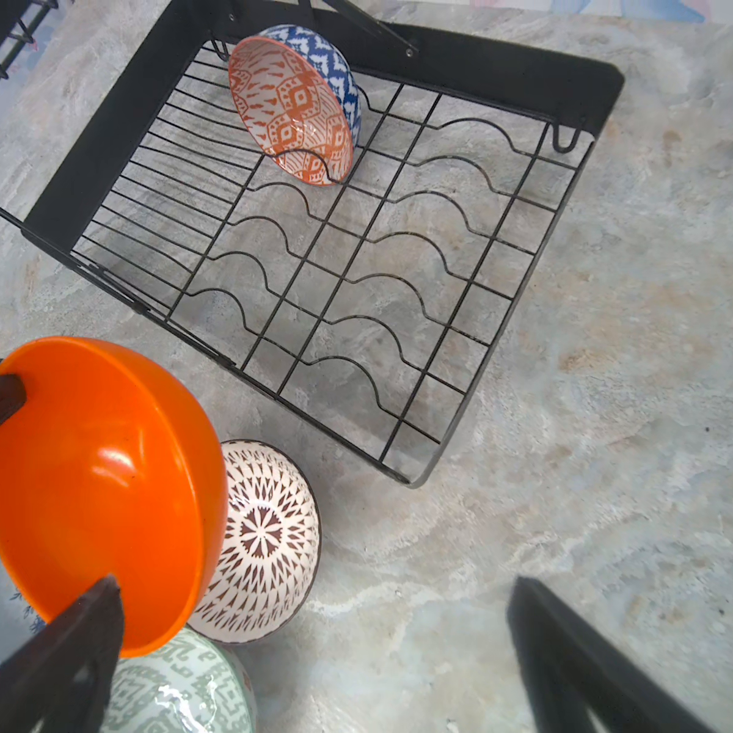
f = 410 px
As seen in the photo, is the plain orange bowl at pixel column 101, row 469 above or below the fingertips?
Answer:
In the photo, the plain orange bowl at pixel column 101, row 469 is above the fingertips.
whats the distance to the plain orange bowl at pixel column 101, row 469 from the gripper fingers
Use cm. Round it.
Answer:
roughly 13cm
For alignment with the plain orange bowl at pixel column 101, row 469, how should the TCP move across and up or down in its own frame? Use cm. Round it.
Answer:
Go 9cm left and 3cm down.
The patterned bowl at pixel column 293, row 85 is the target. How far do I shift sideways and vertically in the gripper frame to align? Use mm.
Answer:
The gripper should go 16mm left and 131mm up.
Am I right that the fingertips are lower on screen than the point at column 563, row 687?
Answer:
No.
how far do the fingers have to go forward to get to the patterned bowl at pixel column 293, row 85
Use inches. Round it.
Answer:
That'd be 14in.
